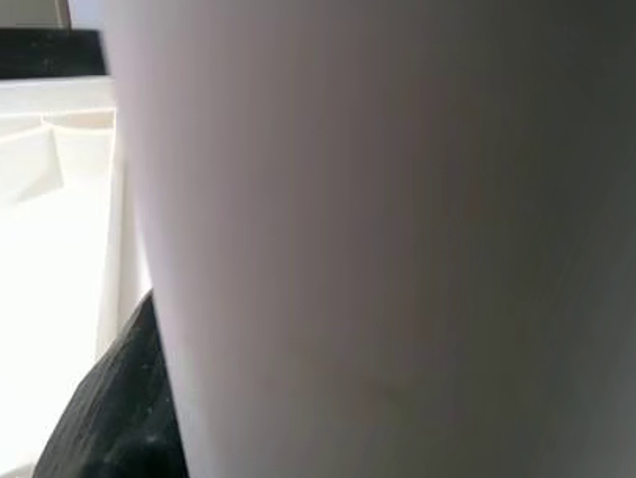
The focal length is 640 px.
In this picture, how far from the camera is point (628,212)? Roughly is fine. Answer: 5 centimetres
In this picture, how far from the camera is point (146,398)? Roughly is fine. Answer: 6 centimetres
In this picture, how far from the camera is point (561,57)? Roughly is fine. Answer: 4 centimetres
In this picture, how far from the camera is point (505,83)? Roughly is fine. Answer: 4 centimetres
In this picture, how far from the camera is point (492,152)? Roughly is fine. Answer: 4 centimetres
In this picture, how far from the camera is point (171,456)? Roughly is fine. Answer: 6 centimetres
